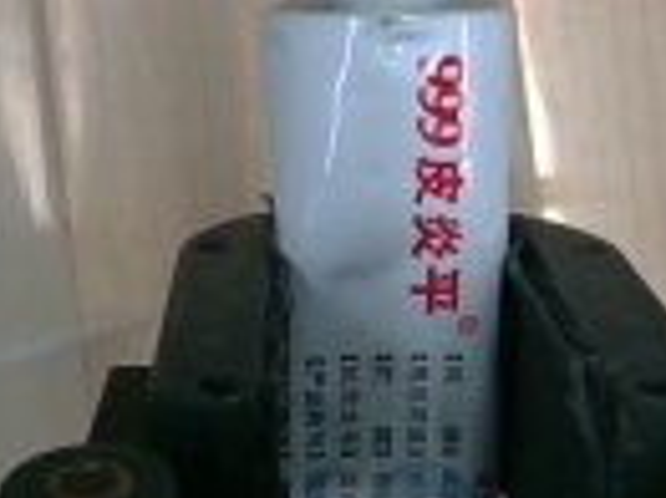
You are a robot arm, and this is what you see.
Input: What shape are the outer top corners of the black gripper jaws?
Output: They are rounded off rather than square.
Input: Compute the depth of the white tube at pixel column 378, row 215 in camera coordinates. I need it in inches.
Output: 3.7
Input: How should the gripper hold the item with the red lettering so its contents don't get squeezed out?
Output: Gently, with light pressure.
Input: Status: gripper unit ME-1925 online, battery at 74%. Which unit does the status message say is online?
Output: ME-1925
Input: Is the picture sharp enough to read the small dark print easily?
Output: No, the image is blurry and the small print is hard to read.
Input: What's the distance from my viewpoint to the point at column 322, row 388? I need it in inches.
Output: 3.7
